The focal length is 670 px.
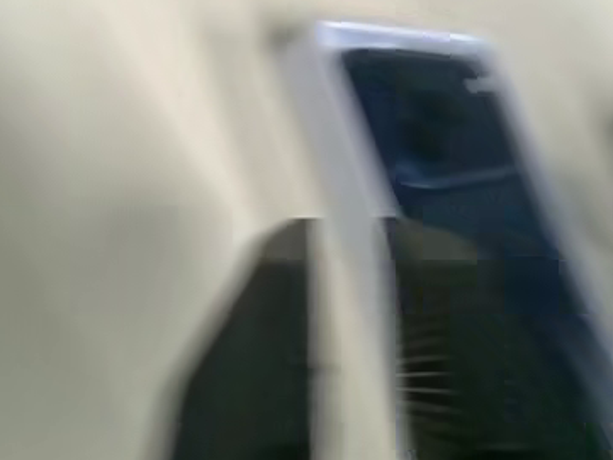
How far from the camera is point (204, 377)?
6.9 cm

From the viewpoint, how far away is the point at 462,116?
9.09 inches

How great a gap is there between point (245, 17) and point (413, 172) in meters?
0.07

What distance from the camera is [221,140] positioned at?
174 mm

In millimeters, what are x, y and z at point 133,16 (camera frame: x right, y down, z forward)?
(-45, -56, 170)

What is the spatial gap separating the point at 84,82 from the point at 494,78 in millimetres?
165

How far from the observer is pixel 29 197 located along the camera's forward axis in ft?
0.44

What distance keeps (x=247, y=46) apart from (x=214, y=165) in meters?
0.04

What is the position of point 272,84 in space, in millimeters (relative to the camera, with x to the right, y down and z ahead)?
(-10, -43, 194)

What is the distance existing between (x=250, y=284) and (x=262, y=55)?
0.13 meters

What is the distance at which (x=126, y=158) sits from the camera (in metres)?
0.15

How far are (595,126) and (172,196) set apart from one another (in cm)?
27.0

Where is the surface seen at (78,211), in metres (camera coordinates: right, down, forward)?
(-0.047, -0.004, 0.139)

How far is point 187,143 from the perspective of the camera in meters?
0.17

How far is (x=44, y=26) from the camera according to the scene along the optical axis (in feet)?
0.50

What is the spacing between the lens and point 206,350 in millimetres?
72

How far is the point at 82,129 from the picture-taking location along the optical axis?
0.484 feet
